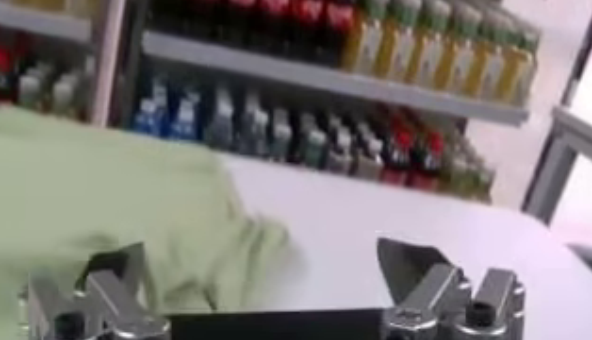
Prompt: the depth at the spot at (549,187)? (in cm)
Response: I'd say 130.6 cm.

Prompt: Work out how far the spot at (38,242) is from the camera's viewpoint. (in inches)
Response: Roughly 13.5 in.

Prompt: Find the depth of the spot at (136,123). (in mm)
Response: I'd estimate 1346 mm.

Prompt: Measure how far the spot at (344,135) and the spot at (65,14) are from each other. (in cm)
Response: Straight line: 65.6 cm.

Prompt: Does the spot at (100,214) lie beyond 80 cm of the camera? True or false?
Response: False

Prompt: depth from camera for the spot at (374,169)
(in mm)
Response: That's 1439 mm.

